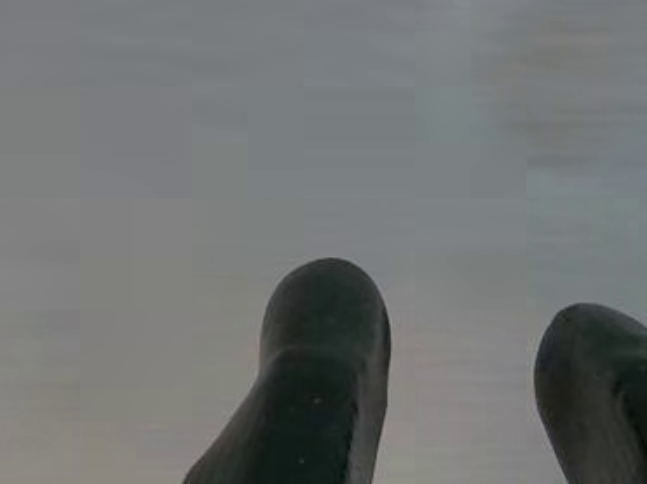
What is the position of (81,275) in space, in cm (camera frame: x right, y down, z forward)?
(-4.7, 0.7, 15.0)

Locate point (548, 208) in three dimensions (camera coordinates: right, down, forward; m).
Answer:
(0.045, -0.007, 0.140)

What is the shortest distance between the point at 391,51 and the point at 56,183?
0.07 metres

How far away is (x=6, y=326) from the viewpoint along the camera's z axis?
0.16m

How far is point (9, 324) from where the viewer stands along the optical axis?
6.16 inches

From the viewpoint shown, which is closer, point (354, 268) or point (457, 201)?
point (354, 268)

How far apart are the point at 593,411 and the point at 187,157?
3.47 inches

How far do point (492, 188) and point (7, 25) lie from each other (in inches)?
3.44

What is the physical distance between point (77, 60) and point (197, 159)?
0.03 meters

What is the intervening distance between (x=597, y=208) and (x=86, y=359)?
112mm

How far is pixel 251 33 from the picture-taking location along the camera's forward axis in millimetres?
124

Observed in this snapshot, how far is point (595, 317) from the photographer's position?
0.293 feet

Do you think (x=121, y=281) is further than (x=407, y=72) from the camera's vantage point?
Yes

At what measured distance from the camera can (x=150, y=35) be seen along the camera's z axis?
12.4cm

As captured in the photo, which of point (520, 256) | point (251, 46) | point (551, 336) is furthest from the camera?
point (520, 256)

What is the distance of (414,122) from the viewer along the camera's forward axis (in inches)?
5.18

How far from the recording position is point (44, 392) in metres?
0.17

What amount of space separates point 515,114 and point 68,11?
7.7 centimetres

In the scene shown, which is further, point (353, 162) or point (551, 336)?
point (353, 162)

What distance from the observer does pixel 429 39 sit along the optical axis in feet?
0.41

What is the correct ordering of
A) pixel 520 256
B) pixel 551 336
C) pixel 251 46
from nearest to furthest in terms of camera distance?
pixel 551 336
pixel 251 46
pixel 520 256

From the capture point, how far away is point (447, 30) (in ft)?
0.40

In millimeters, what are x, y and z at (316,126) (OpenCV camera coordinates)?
(-1, -21, 132)
